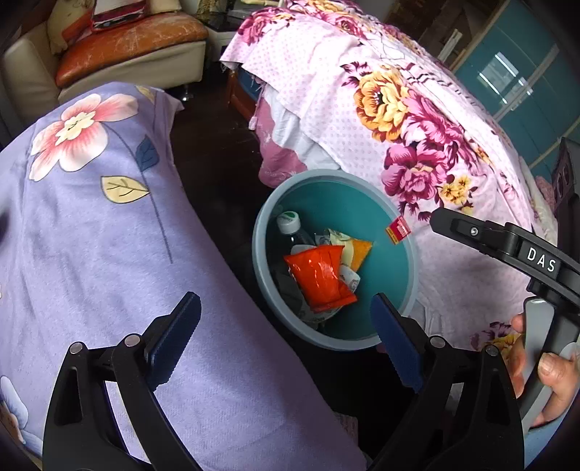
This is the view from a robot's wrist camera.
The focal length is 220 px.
> Relative to the camera, is the pink rose-print bedspread at (417, 127) nearer than the yellow wrapper at (357, 250)? Write 1 for yes and 0 for no.
1
> What distance is there between the white cap at (289, 222) and the red tag at (398, 232)? Tell me briefly.
About 168 mm apart.
> If I'm looking through this camera, how far away is the white cap at (289, 222)? Answer in a sentence.
The depth is 307 mm.
> So how far away from us is the orange packet at (321, 275) in this picture? Tell me briefly.
290 mm.
> What's the distance to the round teal bin at (395, 250) from the camera position? Answer in a sentence.
It's about 318 mm away.
> Is the distance from the camera to the spot at pixel (107, 234) smaller than the distance from the camera to the red tag at (398, 232)? Write 1 for yes and 0 for no.
1
> Find the distance between the spot at pixel (171, 292) and the camera. Tell me briefly.
Approximately 137 mm.
